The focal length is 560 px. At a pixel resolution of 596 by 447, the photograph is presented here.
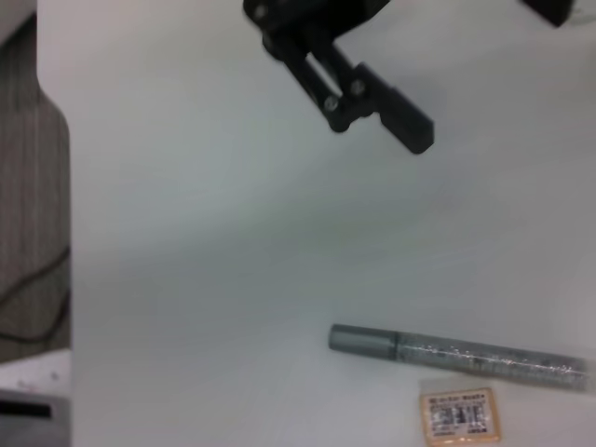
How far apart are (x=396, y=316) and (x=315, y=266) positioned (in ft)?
0.162

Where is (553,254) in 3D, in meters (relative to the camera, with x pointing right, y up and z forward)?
(0.119, -0.014, 0.272)

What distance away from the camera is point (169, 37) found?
0.382 meters

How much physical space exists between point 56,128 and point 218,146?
109.4 centimetres

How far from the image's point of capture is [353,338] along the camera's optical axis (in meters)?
0.268

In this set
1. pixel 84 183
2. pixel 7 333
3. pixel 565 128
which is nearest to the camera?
pixel 565 128

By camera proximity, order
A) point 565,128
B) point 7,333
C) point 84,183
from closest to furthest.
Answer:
point 565,128 → point 84,183 → point 7,333

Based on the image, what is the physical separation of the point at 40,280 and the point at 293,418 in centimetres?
103.9

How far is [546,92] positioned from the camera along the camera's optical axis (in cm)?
30.5

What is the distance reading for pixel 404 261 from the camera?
287mm

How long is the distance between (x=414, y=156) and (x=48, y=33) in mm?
283

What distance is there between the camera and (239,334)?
0.292 m

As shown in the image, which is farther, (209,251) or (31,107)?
(31,107)

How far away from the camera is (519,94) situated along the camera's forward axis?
308 millimetres

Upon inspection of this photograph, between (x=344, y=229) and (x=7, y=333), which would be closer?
(x=344, y=229)

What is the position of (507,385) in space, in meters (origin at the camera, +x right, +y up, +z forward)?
(0.091, -0.072, 0.255)

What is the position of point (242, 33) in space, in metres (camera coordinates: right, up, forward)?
(-0.040, 0.125, 0.369)

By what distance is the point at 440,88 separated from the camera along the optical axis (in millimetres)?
320

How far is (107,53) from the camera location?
0.389 meters

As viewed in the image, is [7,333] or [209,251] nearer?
[209,251]

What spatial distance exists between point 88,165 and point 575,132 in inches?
11.11

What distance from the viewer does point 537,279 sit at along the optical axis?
0.885 feet
